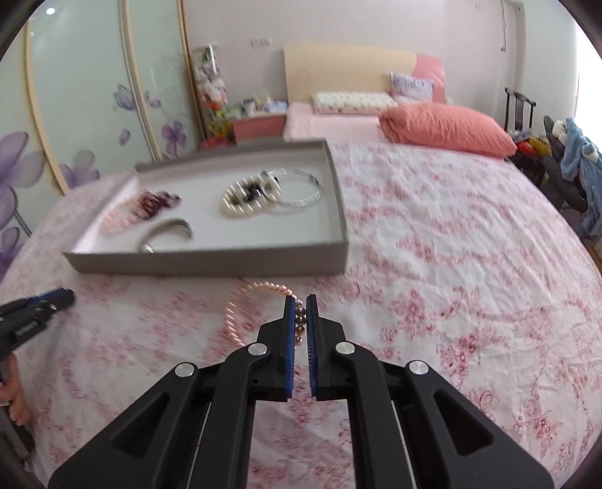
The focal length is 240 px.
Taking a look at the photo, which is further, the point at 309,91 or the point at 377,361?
the point at 309,91

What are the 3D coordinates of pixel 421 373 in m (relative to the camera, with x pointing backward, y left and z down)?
(-0.061, -0.039, 0.042)

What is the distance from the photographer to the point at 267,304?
166 mm

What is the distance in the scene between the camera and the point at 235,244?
0.697ft

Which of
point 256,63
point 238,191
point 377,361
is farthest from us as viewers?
point 256,63

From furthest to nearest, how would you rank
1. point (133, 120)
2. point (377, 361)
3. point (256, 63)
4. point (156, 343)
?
1. point (256, 63)
2. point (133, 120)
3. point (156, 343)
4. point (377, 361)

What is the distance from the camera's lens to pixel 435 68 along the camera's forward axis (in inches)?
57.58

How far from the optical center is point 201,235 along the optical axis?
226mm

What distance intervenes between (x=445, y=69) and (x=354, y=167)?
241.8cm

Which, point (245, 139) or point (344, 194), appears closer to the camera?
point (344, 194)

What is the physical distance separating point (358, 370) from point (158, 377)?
141 mm

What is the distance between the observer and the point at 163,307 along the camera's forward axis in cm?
16.6

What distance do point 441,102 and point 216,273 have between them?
8.091ft

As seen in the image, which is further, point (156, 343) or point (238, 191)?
point (238, 191)

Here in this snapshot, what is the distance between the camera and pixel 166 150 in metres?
1.48

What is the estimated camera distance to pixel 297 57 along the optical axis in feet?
5.09

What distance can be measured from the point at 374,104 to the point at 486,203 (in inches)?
63.02

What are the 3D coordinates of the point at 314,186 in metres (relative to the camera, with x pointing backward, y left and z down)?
(-0.272, -0.015, -0.069)

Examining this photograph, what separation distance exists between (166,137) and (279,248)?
1.83m

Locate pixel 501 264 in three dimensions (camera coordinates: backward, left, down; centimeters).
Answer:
(-16.8, -19.6, 2.0)

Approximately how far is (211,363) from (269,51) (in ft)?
7.49

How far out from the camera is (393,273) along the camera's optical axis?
177 mm

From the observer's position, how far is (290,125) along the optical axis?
1404 millimetres
